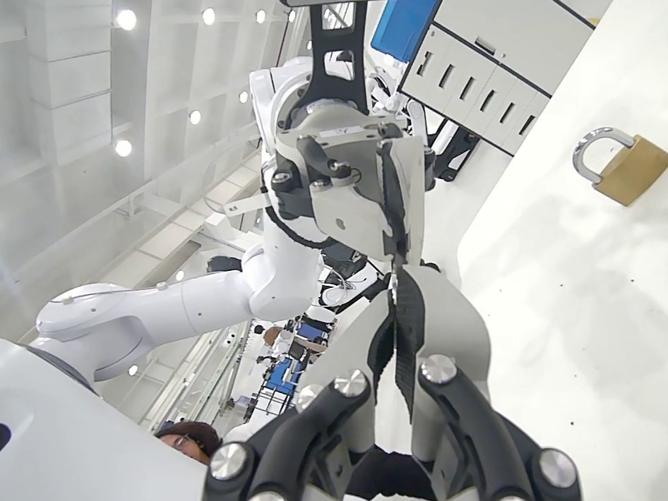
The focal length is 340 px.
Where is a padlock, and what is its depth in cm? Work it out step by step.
Position in the image: (641, 163)
Opposite edges: (581, 139), (652, 183)
Size in pixels = sqrt((652 - 581)^2 + (183 - 139)^2) = 84 px
Actual size: about 6.1 cm
Distance from the camera = focal length * actual size / size in pixels = 340 * 6.1 / 84 = 24.7 cm
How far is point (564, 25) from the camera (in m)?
1.594
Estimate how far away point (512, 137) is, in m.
1.897
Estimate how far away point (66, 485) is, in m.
0.299
